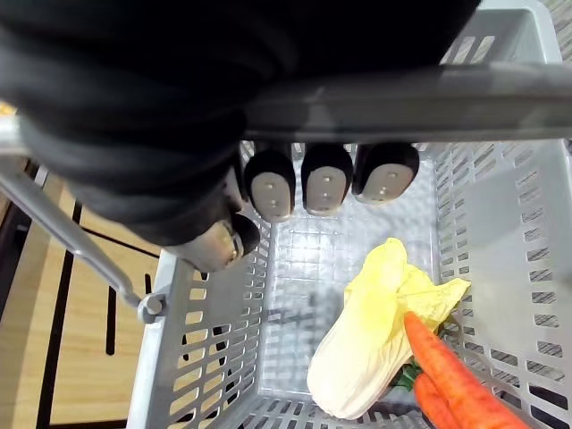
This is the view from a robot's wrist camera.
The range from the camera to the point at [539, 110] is 6.5cm.
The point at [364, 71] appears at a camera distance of 6.3cm.
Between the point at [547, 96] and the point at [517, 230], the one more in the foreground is the point at [547, 96].
